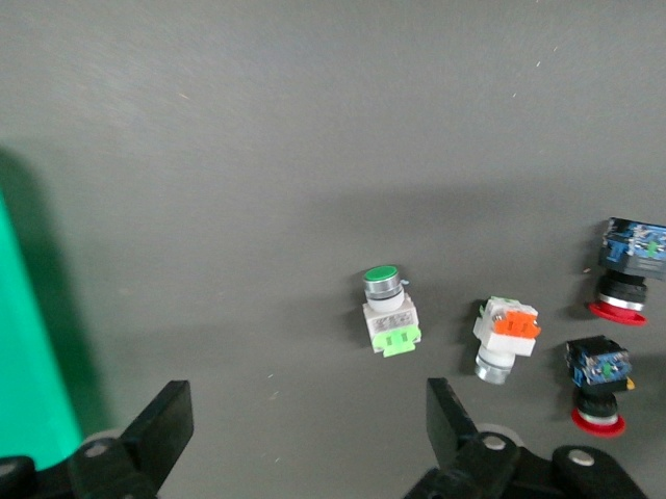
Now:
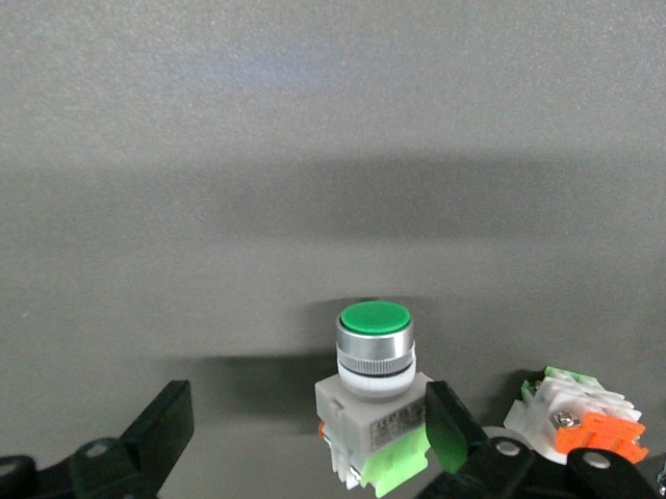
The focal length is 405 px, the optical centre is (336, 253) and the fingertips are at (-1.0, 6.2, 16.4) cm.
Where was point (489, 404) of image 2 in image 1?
[463, 321]
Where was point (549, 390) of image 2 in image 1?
[490, 305]
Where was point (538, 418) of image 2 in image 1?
[487, 321]
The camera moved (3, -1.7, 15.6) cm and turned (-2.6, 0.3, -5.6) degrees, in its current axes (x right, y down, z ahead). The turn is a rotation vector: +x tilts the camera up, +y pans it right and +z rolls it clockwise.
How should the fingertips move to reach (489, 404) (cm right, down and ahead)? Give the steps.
Match in image 1: (463, 321)
Lens distortion: small
With the camera's turn undone = (463, 321) rotated by (2.6, -0.3, 5.6) degrees = (453, 314)
Shift in y = 314 − 404 = -90 px
Pixels from centre = 314 − 253 = 61 px
Depth = (focal length × move down − pixels from centre × move ahead) ÷ shift = (405 × (-1.7) − 61 × 15.6) ÷ (-90) = (-688.5 − 951.6) ÷ (-90) = -1640.1 ÷ (-90) = 18.2 cm
Right of the camera ≈ 7.0 cm
Down from the camera ≈ 6.9 cm
Offset = (right, down, depth) − fingertips = (7.0, 6.9, 18.2) − (-1.0, 6.2, 16.4) = (8.0, 0.7, 1.8) cm
Between the fingers? no
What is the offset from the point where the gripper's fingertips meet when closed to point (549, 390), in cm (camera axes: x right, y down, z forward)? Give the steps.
Match in image 1: (490, 305)
Lens distortion: small
With the camera's turn undone = (490, 305) rotated by (2.6, -0.3, 5.6) degrees = (482, 301)
Shift in y = 301 − 390 = -89 px
Pixels from centre = 301 − 253 = 48 px
Depth = (focal length × move down − pixels from centre × move ahead) ÷ shift = (405 × (-1.7) − 48 × 15.6) ÷ (-89) = (-688.5 − 748.8) ÷ (-89) = -1437.3 ÷ (-89) = 16.1 cm
Right of the camera ≈ 8.6 cm
Down from the camera ≈ 5.5 cm
Offset = (right, down, depth) − fingertips = (8.6, 5.5, 16.1) − (-1.0, 6.2, 16.4) = (9.6, -0.7, -0.3) cm
Between the fingers? no
